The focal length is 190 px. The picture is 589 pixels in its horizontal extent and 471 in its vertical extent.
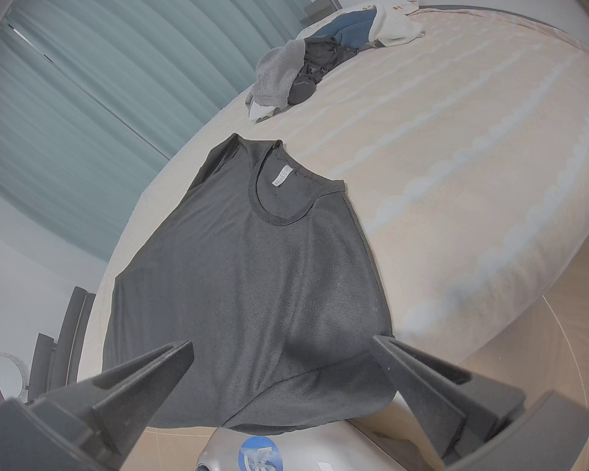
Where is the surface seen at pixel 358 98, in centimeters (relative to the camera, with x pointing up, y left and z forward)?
(21.0, -10.1, 26.1)

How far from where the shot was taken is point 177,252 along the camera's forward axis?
0.297 m

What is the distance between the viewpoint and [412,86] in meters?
0.211

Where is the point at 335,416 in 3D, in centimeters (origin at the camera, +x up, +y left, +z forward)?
(-11.0, -2.8, 9.1)

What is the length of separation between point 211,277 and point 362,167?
0.205m

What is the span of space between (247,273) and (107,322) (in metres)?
0.576

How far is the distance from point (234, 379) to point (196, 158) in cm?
68.8

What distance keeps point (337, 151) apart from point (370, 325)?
0.186 m

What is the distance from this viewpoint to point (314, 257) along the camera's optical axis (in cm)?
15.6

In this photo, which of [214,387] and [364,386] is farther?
[214,387]

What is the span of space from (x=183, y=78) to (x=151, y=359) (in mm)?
1696

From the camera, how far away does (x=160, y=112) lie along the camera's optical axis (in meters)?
1.128

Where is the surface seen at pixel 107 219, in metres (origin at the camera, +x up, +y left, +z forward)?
(0.195, 1.971, 1.519)

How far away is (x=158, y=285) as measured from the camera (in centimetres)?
28.0

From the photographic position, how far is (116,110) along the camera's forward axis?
96.8 centimetres

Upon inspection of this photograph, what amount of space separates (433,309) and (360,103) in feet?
0.919

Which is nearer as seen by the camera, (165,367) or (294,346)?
(165,367)

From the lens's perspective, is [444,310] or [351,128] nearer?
[444,310]

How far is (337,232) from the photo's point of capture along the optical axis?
15.7 centimetres

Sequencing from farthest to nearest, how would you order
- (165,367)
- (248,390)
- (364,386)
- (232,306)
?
(232,306)
(248,390)
(364,386)
(165,367)

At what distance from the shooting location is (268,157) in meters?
0.290

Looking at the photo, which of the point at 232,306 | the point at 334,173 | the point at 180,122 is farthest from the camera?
the point at 180,122

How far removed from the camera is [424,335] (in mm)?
95
